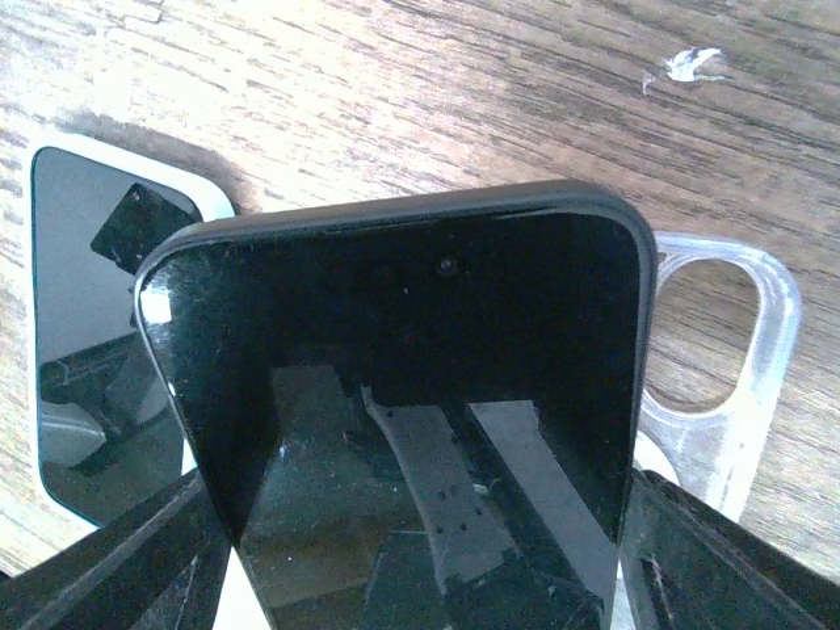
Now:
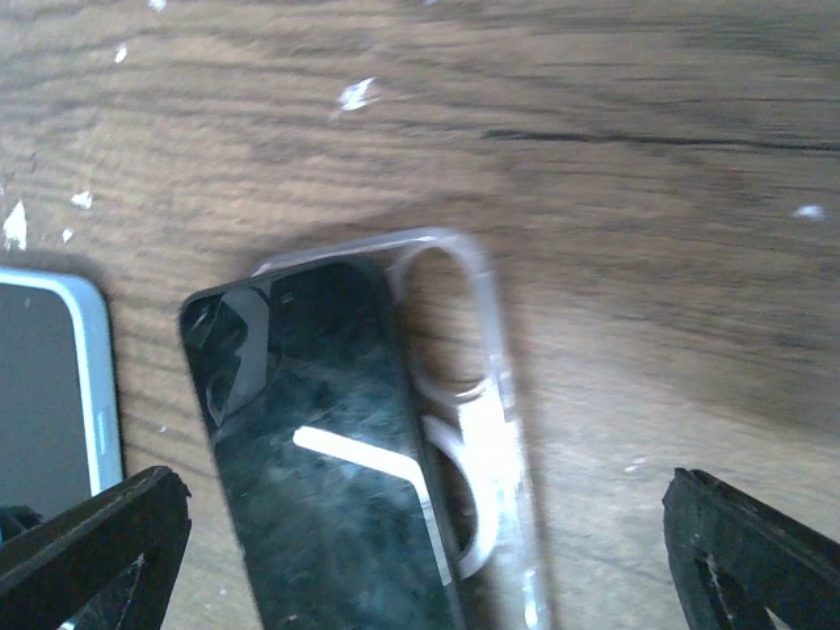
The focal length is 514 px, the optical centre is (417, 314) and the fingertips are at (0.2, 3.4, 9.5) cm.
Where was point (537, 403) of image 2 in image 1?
[779, 453]
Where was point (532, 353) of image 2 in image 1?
[794, 406]
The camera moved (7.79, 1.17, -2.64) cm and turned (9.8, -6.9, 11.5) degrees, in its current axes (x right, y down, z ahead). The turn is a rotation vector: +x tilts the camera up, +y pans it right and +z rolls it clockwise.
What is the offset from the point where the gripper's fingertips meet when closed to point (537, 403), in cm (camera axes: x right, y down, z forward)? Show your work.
Same point in image 1: (779, 453)
Lens distortion: small
Without the rotation = (779, 453) rotated by (-9.8, 6.9, -11.5) degrees = (939, 476)
Parallax in x = 939 − 537 = 402 px
Pixels from centre = 939 − 417 = 522 px
Depth = (focal length × move right − pixels from centre × move ahead) / parallax = (514 × 7.79 − 522 × (-2.64)) / 402 = (4004.06 − (-1378.08)) / 402 = 5382.14 / 402 = 13.4 cm
Right of the camera = (x − centre x) × depth / focal length = (537 − 417) × 13.4 / 514 = 3.1 cm
Down from the camera = (y − centre y) × depth / focal length = (403 − 314) × 13.4 / 514 = 2.3 cm
Offset = (right, down, depth) − fingertips = (3.1, 2.3, 13.4) − (0.2, 3.4, 9.5) = (2.9, -1.1, 3.9) cm
If I closed now, would that point be between the fingertips? no
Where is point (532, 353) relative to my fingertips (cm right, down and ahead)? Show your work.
Same point in image 1: (794, 406)
Lens distortion: small
Without the rotation = (794, 406) rotated by (-9.8, 6.9, -11.5) degrees = (938, 418)
Parallax in x = 938 − 532 = 406 px
Pixels from centre = 938 − 417 = 521 px
Depth = (focal length × move right − pixels from centre × move ahead) / parallax = (514 × 7.79 − 521 × (-2.64)) / 406 = (4004.06 − (-1375.44)) / 406 = 5379.5 / 406 = 13.2 cm
Right of the camera = (x − centre x) × depth / focal length = (532 − 417) × 13.2 / 514 = 3.0 cm
Down from the camera = (y − centre y) × depth / focal length = (353 − 314) × 13.2 / 514 = 1.0 cm
Offset = (right, down, depth) − fingertips = (3.0, 1.0, 13.2) − (0.2, 3.4, 9.5) = (2.8, -2.4, 3.7) cm
If I closed now, would that point be between the fingertips? no
